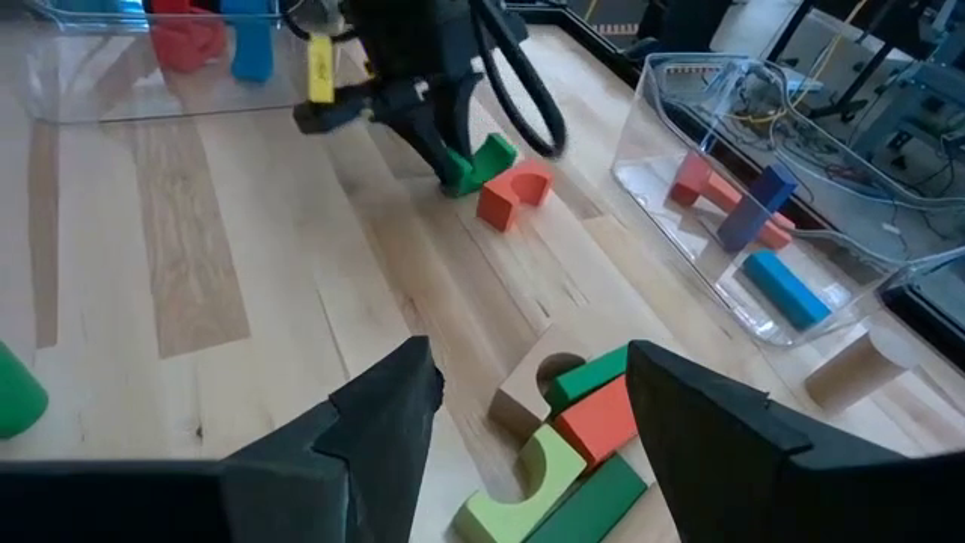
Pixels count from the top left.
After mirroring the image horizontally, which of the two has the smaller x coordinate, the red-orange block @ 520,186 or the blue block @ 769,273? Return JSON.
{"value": "the blue block"}

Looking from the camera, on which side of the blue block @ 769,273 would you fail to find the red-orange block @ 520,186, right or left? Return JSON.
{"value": "right"}

